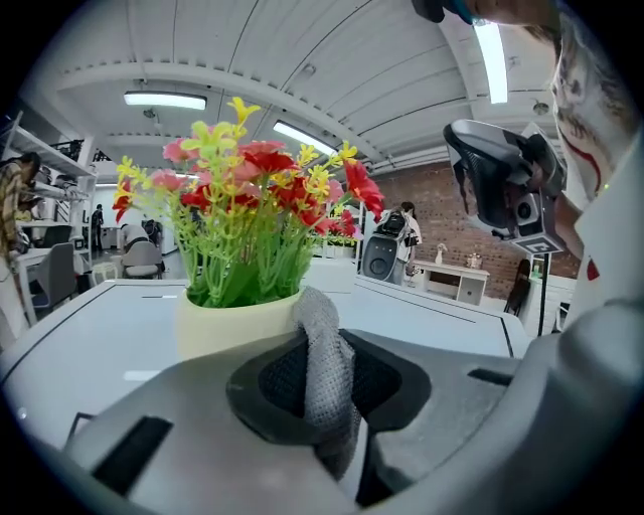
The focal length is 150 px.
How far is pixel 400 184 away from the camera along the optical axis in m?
2.766

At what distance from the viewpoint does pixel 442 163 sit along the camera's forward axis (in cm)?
208.4

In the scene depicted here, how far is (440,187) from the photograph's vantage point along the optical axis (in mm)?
2188

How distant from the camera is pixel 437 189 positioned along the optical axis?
223.1 cm

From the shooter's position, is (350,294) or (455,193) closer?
(350,294)

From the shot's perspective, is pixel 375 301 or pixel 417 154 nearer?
pixel 375 301

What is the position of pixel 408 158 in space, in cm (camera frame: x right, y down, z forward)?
(153.0, -177.8, 228.7)

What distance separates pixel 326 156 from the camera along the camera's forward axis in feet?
10.558

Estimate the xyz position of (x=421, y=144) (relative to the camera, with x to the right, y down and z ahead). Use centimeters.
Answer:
(184.9, -212.9, 221.9)

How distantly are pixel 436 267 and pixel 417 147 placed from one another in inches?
92.44

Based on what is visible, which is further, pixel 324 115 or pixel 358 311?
pixel 324 115

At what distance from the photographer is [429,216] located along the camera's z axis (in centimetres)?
239.7

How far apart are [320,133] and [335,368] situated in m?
3.351

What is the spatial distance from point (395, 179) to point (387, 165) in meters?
0.353

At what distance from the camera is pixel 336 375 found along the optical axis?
73 mm

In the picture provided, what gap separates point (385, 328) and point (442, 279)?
8.812 feet

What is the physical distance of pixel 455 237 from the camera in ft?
6.766
